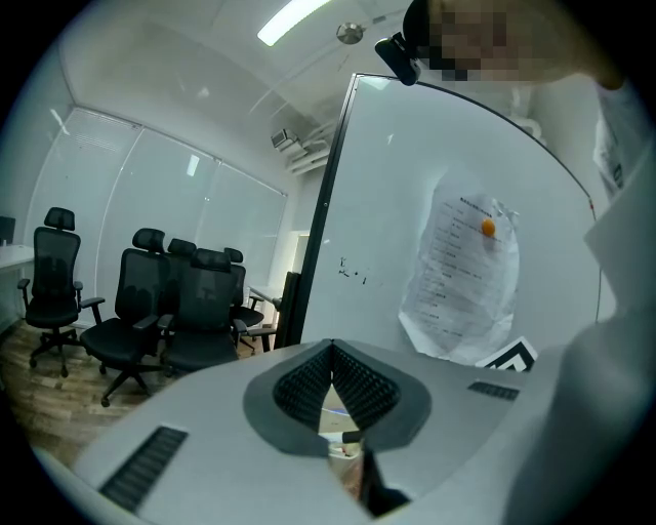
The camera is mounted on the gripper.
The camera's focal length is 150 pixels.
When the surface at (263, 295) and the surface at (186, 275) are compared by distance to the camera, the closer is the surface at (186, 275).
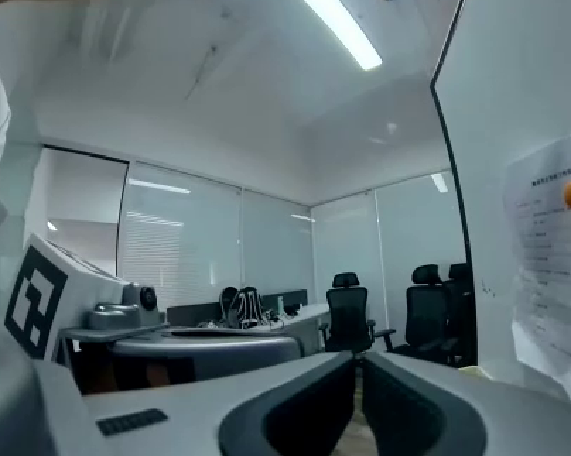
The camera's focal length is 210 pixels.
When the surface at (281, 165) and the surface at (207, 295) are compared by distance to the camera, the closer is the surface at (207, 295).
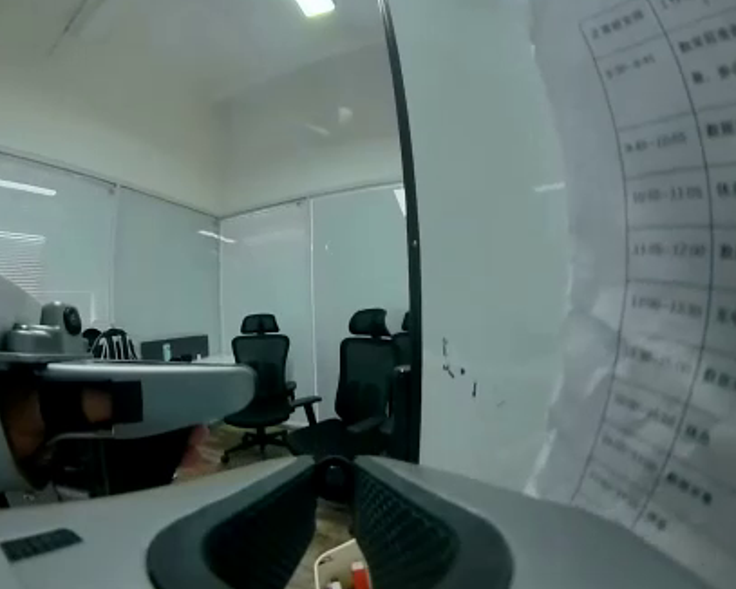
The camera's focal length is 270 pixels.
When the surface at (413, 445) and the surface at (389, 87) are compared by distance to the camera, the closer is the surface at (413, 445).
